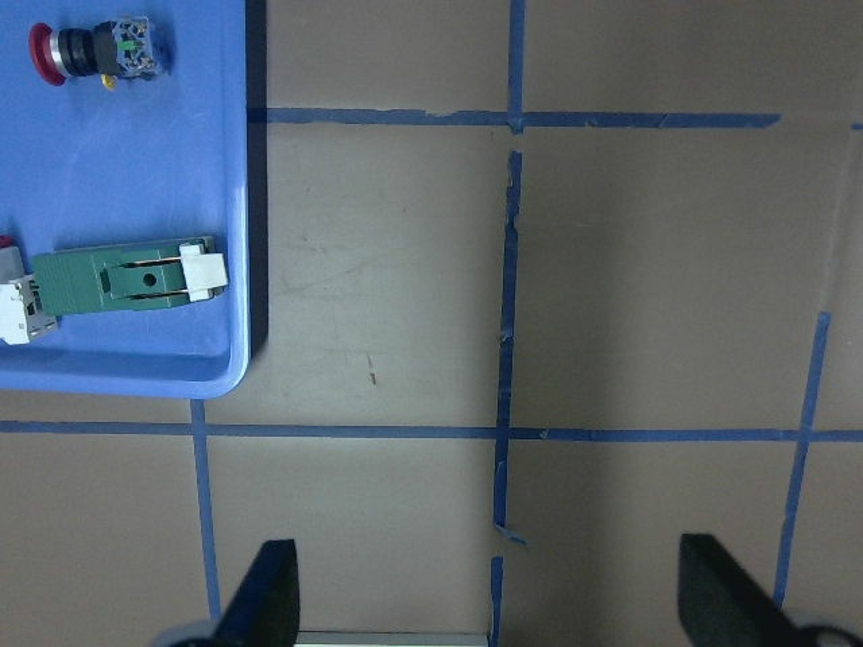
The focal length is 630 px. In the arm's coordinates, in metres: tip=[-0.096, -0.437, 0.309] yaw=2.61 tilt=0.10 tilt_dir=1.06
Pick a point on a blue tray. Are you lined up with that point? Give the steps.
Blue tray: pixel (136, 162)
Spot straight below the gripper: (453, 312)
Error right in the image ≈ -0.223 m
Error up in the image ≈ 0.115 m
Image right, in the arm's axes = (cos(yaw), sin(yaw)) = (cos(2.61), sin(2.61)) = (-0.862, 0.507)
Image up, in the arm's axes = (-sin(yaw), cos(yaw)) = (-0.507, -0.862)
Move = error right · image right + error up · image up = -0.223 · (-0.862, 0.507) + 0.115 · (-0.507, -0.862) = (0.134, -0.212) m
Target = tip + move = (-0.096, -0.437) + (0.134, -0.212) = (0.038, -0.649) m
Length of the move = √(0.134² + (-0.212)²) = 0.251 m
Lined up (within 0.02 m)? 0.251 ≥ 0.02, so no
